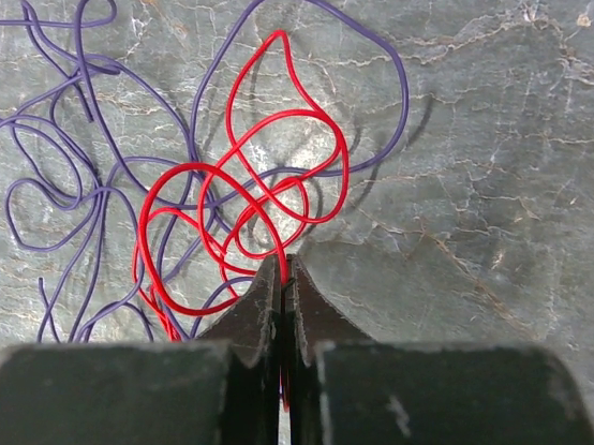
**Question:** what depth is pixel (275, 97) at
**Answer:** 6.1 inches

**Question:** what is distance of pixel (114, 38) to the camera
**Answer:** 6.9 inches

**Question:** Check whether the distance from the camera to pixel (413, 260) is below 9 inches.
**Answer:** yes

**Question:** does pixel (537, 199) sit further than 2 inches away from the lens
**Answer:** yes

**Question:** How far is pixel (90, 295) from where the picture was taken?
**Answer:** 8.0 inches

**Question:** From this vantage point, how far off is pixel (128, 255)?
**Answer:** 7.6 inches

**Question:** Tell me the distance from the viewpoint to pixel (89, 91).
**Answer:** 7.1 inches

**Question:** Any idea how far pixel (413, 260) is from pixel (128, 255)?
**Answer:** 5.1 inches

